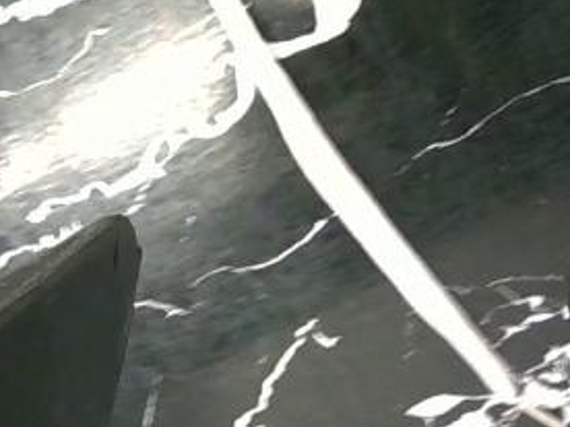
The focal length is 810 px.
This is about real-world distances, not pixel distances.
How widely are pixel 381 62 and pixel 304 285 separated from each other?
0.229ft

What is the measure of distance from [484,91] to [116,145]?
0.10 m

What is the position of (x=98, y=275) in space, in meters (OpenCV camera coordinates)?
(-0.030, 0.010, 0.135)

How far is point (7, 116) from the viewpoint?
234mm

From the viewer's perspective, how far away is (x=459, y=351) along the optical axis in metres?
0.24

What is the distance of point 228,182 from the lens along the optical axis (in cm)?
23.5

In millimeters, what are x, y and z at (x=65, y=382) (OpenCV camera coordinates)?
(-31, 24, 121)

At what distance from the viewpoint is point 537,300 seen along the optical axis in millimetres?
237

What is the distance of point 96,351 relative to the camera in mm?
135

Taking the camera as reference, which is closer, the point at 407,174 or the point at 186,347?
the point at 407,174

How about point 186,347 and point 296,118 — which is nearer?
point 296,118

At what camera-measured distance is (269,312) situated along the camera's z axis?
246mm

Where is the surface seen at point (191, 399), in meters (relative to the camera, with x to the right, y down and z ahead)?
(-0.028, 0.057, 0.258)

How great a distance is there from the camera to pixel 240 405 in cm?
25.7

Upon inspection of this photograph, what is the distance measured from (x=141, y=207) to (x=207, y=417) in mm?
70

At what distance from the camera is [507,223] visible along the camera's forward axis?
0.757 ft

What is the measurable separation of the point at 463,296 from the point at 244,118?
83 mm

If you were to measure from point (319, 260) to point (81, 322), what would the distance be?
12.0cm

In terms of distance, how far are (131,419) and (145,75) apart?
10.9cm

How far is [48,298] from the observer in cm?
11.4

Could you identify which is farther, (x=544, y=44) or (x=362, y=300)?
(x=362, y=300)
